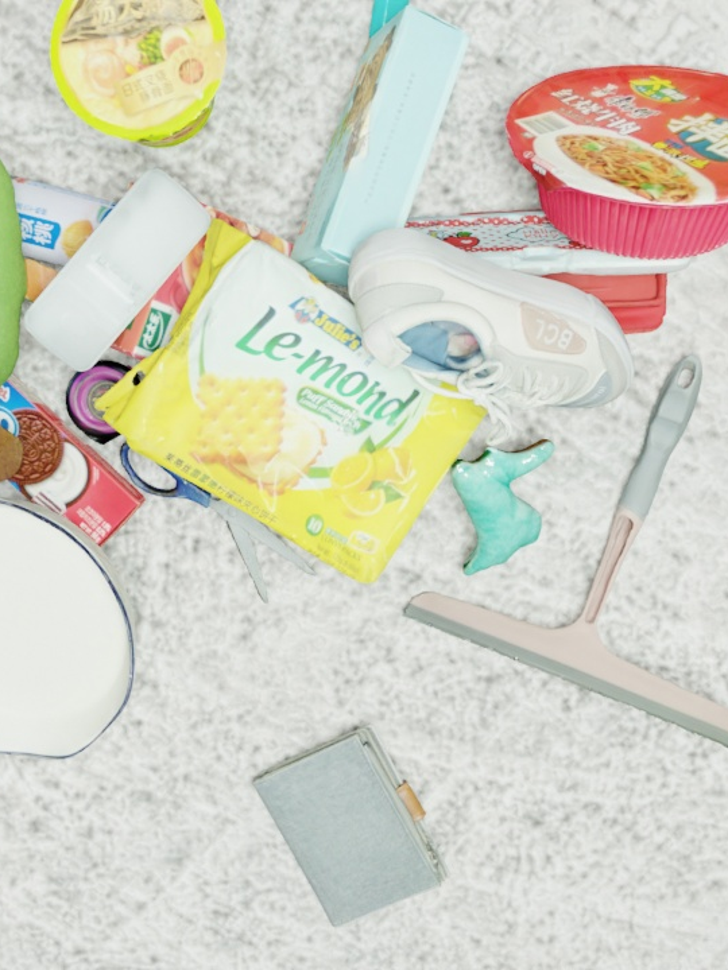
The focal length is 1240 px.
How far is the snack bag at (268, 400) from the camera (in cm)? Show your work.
Opposite edges: (171, 328), (431, 494)
Physical size across the line of sight ~ 21.0 cm
Size in the image = sqrt((431 - 171)**2 + (494 - 328)**2) = 308 px
Distance = focal length * physical size / size in the image = 1240 * 21.0 / 308 = 84.5 cm
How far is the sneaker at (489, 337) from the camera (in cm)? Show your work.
Opposite edges: (347, 281), (629, 383)
Physical size across the line of sight ~ 19.5 cm
Size in the image = sqrt((629 - 347)**2 + (383 - 281)**2) = 300 px
Distance = focal length * physical size / size in the image = 1240 * 19.5 / 300 = 80.6 cm
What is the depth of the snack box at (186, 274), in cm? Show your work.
Opposite edges: (111, 349), (271, 233)
Physical size across the line of sight ~ 13.6 cm
Size in the image = sqrt((271 - 111)**2 + (349 - 233)**2) = 198 px
Distance = focal length * physical size / size in the image = 1240 * 13.6 / 198 = 85.2 cm
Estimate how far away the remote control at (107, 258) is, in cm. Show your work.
Opposite edges: (187, 191), (49, 352)
Physical size across the line of sight ~ 13.7 cm
Size in the image = sqrt((187 - 49)**2 + (352 - 191)**2) = 212 px
Distance = focal length * physical size / size in the image = 1240 * 13.7 / 212 = 80.1 cm
